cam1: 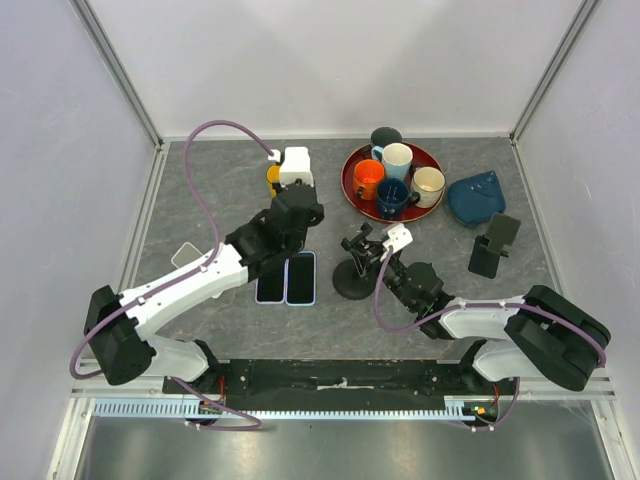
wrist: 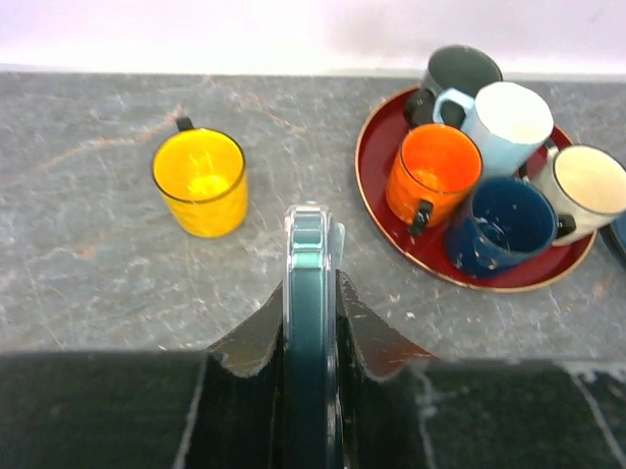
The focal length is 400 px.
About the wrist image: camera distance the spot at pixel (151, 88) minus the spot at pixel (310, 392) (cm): 44.8
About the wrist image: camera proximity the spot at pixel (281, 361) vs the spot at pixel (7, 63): spot at pixel (281, 361)
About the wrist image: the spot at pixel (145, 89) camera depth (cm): 53.3
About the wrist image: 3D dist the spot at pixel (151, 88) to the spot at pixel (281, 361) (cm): 55.4
